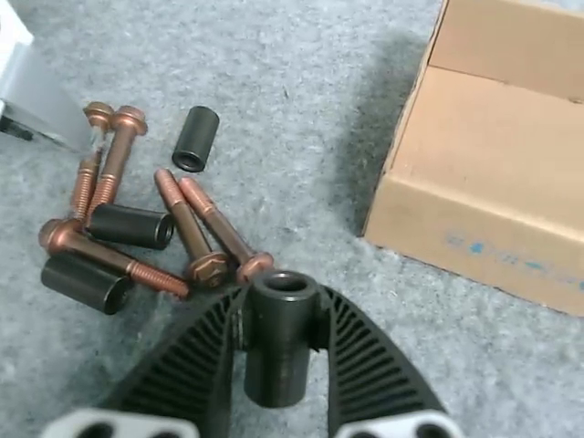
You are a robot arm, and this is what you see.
Point (510, 144) and point (203, 370): which one is nearer to the camera?
1) point (203, 370)
2) point (510, 144)
1)

Let me know the depth of point (416, 398).
1) 3.8 centimetres
2) 8.1 centimetres
3) 0.8 centimetres
4) 1.8 centimetres
2)

Which is nearer in depth, point (138, 106) or point (457, 363)?
1) point (138, 106)
2) point (457, 363)
2)

Please compute the straight-line distance between point (138, 106) and point (416, 398).
1) 22.7 centimetres
2) 104.2 centimetres
3) 48.6 centimetres
1)

camera to point (507, 103) distance pls
1) 25.0 centimetres
2) 13.2 centimetres
1)

For this image, determine the depth of point (471, 104).
1) 46.7 centimetres
2) 165.4 centimetres
3) 87.9 centimetres
4) 24.8 centimetres
4)

